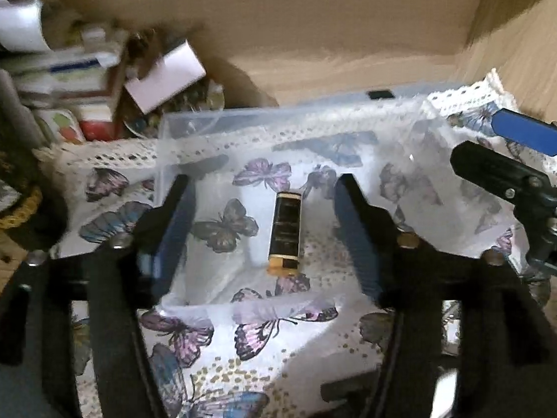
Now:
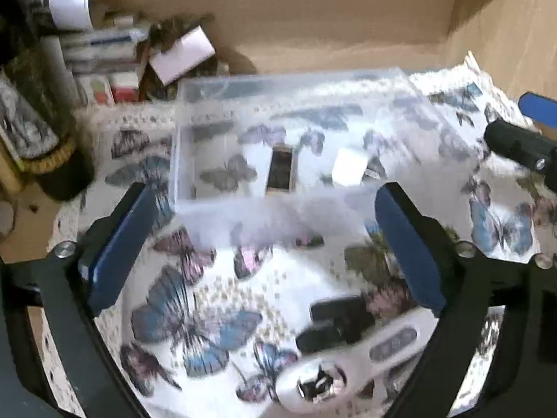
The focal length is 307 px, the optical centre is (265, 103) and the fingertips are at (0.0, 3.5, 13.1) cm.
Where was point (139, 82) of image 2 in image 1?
[113, 114]
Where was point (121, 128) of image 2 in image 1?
[95, 166]
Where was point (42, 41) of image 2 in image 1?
out of view
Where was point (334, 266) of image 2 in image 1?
[348, 339]
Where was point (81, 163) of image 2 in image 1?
[51, 210]
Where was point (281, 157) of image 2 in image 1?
[287, 207]
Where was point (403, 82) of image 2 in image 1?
[421, 102]
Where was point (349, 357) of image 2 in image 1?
out of view
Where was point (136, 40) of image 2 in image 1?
[105, 65]
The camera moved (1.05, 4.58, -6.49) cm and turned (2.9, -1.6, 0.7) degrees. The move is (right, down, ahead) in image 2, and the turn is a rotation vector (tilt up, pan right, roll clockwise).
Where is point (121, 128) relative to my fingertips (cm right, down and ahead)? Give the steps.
Same point in image 1: (95, 166)
Lens distortion: too large to triangulate
Depth: about 31.6 cm
Right of the camera: about -16.1 cm
Down from the camera: about 2.8 cm
From the fingertips = (right, down, depth) - fingertips = (-16.1, 2.8, 31.6) - (0.0, 3.5, 13.1) = (-16.1, -0.7, 18.5) cm
Would the fingertips close on that exact spot? no
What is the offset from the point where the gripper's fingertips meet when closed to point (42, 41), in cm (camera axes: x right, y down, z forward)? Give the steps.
Same point in image 1: out of view, so can't triangulate
Depth: about 22.0 cm
Right of the camera: about -20.3 cm
Down from the camera: about -5.6 cm
From the fingertips = (right, down, depth) - fingertips = (-20.3, -5.6, 22.0) - (0.0, 3.5, 13.1) = (-20.3, -9.1, 8.9) cm
Would the fingertips close on that exact spot? no
